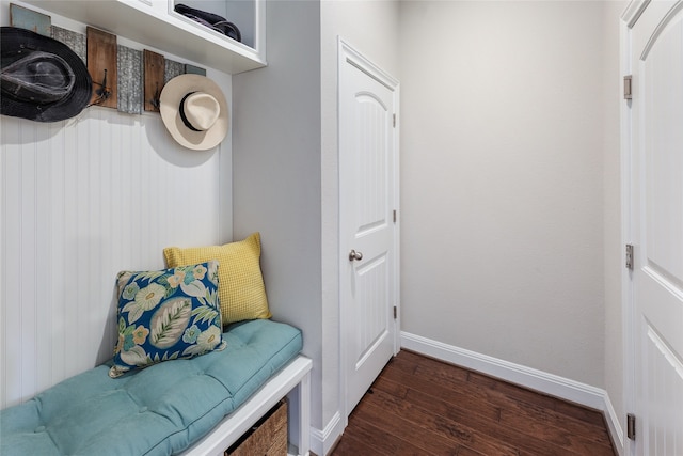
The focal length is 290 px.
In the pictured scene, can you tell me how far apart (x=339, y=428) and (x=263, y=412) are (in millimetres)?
587

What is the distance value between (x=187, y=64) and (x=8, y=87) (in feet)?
2.36

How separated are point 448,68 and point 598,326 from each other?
188cm

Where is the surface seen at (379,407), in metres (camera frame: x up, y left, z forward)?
(-1.06, -0.22, 1.74)

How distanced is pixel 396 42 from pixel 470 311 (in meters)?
2.04

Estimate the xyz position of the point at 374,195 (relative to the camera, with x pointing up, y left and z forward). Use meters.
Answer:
(0.21, -0.21, 1.92)

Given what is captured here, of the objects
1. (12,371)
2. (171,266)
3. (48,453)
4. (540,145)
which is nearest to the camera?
(48,453)

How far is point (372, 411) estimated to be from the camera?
171 centimetres

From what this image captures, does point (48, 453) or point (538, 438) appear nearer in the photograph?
point (48, 453)

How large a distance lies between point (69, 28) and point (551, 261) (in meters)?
2.62

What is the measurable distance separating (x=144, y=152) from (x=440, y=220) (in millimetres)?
1856

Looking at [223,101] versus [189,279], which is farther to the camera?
[223,101]

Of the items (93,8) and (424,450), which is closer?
(93,8)

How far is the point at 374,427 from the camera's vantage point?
159 centimetres

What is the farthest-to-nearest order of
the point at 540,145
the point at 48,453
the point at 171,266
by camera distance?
the point at 540,145 > the point at 171,266 > the point at 48,453

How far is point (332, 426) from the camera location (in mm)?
1468

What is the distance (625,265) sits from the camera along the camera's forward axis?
131 centimetres

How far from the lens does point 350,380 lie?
5.47 ft

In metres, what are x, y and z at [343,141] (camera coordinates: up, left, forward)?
(0.45, -0.01, 1.52)

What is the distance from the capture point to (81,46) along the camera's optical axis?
1141 mm

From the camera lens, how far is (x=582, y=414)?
1.68 m

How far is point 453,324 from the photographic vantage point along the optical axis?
2164 millimetres

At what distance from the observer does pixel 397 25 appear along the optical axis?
7.18 feet
